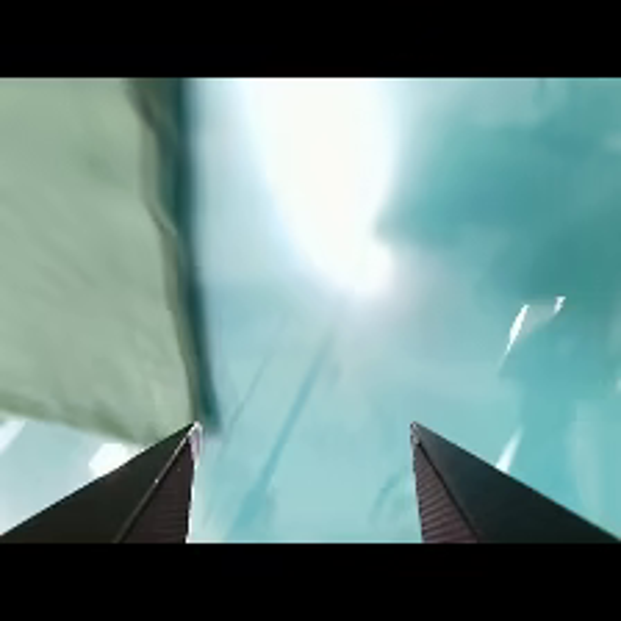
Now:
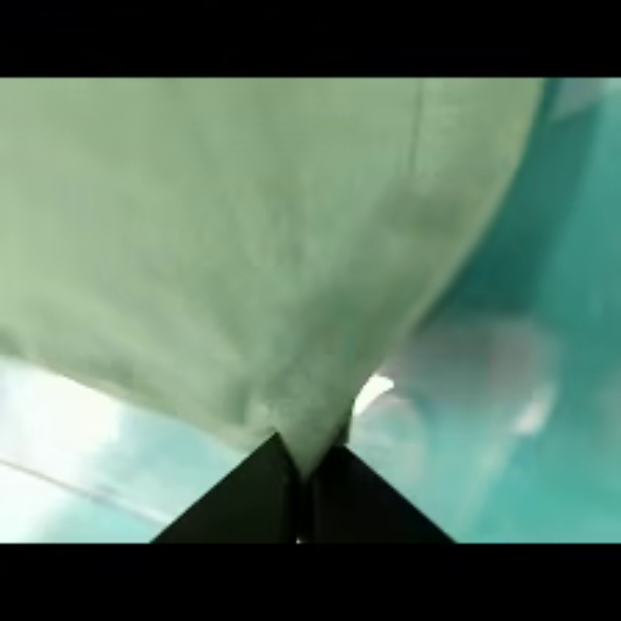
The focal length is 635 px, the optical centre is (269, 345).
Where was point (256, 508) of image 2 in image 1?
on the gripper
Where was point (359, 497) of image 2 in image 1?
on the gripper
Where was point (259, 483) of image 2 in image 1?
on the gripper
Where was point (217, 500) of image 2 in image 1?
on the gripper
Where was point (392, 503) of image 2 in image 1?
on the gripper
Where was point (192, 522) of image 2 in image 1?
on the gripper
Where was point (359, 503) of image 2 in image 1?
on the gripper
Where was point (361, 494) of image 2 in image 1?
on the gripper
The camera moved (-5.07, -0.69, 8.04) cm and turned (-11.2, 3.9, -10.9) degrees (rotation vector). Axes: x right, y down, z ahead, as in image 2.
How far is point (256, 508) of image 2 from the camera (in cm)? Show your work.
Match in image 1: it moves with the camera, so can't triangulate
Depth ~ 11.8 cm
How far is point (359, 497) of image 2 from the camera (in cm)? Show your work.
Match in image 1: it moves with the camera, so can't triangulate
Depth ~ 12.2 cm
